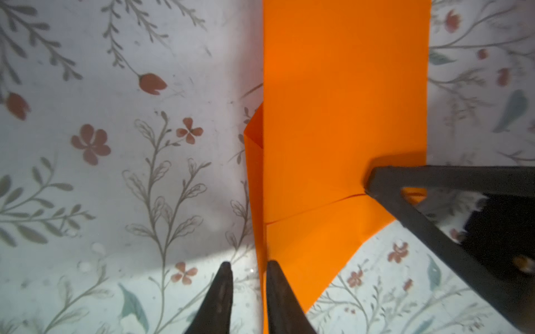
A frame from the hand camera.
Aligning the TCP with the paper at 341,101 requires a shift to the right.
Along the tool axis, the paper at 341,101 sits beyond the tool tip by 46 mm.
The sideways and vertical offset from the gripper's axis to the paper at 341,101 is 51 mm to the right and 71 mm up.
